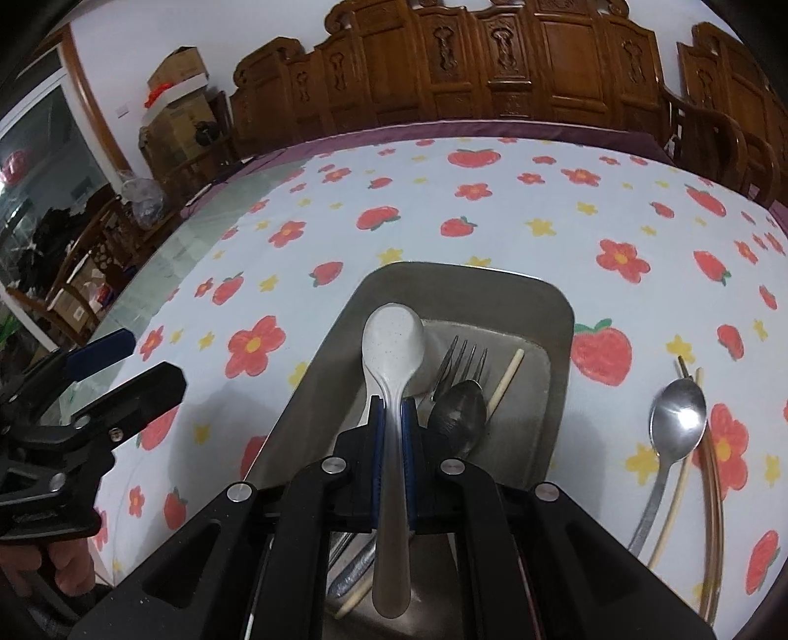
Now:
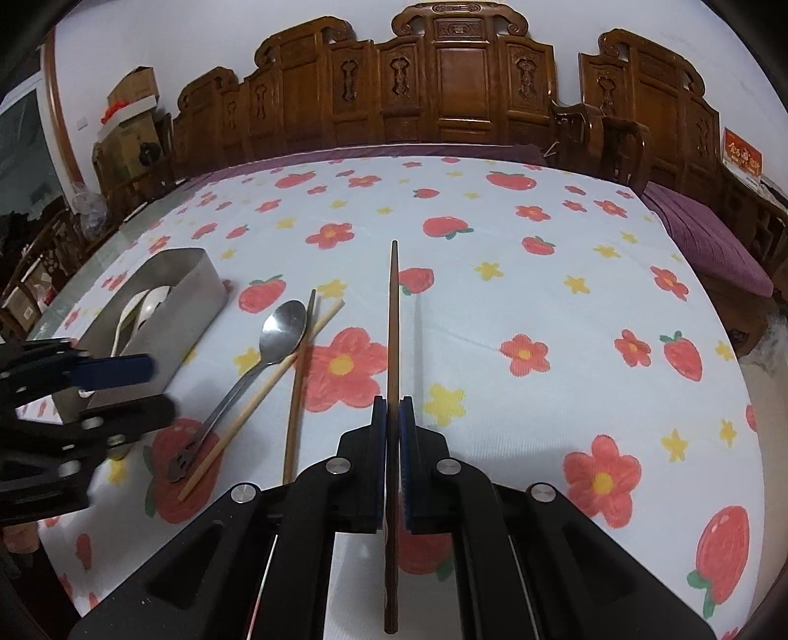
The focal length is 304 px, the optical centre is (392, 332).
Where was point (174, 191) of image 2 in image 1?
[242, 170]
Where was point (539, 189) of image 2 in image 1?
[731, 217]
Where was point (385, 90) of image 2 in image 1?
[490, 61]
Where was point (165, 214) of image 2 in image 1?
[266, 193]
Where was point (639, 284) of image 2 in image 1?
out of view
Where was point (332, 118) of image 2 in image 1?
[430, 89]
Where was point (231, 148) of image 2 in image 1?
[307, 121]
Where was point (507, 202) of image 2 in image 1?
[725, 234]
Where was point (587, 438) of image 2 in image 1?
out of view
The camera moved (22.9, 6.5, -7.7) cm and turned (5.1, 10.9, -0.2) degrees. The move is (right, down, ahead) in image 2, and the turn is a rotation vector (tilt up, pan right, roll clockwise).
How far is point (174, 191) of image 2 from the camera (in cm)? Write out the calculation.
In image 1: (242, 170)
Lens distortion: too large to triangulate
Depth ≈ 123.1 cm
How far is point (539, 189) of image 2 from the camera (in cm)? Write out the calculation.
In image 1: (731, 217)
Lens distortion: too large to triangulate
Depth ≈ 37.0 cm
